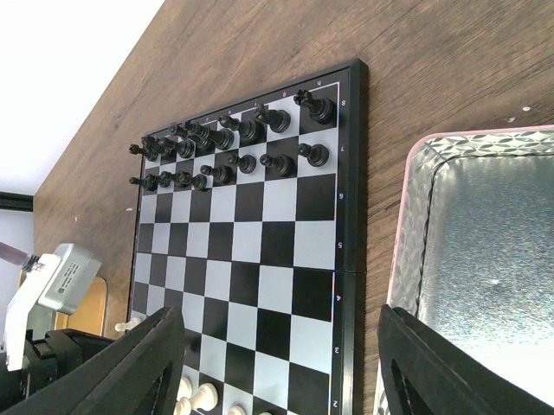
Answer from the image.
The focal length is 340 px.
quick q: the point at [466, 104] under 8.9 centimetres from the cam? No
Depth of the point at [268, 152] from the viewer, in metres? 0.265 metres
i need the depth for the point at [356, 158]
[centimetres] 21.7 centimetres
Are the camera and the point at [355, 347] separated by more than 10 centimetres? Yes
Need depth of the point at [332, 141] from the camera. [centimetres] 22.8 centimetres
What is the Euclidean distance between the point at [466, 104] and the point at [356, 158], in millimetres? 69 millimetres
